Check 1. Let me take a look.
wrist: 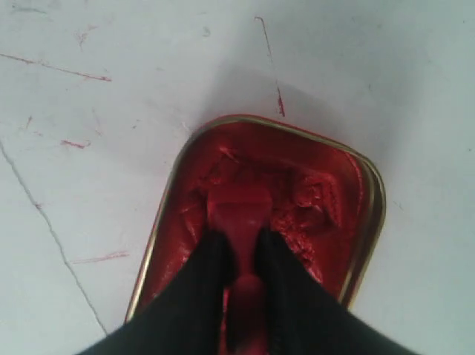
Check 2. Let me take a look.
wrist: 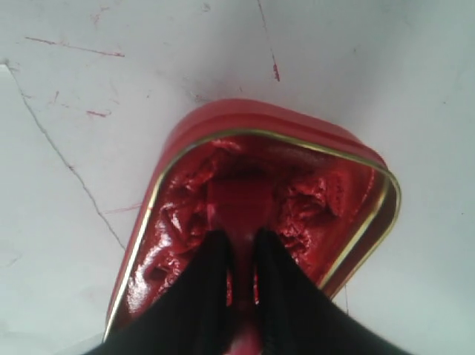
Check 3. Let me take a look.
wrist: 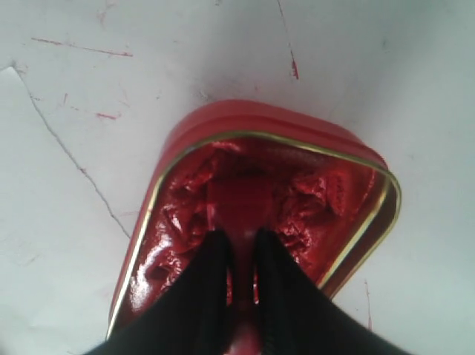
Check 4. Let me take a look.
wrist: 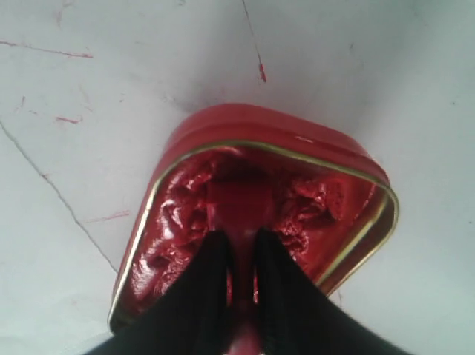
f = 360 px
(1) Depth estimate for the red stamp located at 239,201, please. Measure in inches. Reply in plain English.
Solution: Depth: 4.4 inches.
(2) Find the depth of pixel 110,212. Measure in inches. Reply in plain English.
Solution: Roughly 6.8 inches from the viewpoint.
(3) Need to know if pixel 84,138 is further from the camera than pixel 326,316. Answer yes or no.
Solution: Yes
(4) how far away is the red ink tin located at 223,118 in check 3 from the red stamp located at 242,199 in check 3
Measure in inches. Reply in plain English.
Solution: Roughly 1.3 inches.
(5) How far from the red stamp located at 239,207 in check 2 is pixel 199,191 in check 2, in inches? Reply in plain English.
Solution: Roughly 1.0 inches in a straight line.
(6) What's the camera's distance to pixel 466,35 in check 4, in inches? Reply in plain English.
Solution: Pixel 466,35 in check 4 sits about 6.1 inches away.
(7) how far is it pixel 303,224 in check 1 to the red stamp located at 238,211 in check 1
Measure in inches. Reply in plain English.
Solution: Roughly 1.8 inches in a straight line.
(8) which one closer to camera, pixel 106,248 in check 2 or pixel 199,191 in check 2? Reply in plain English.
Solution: That would be pixel 199,191 in check 2.
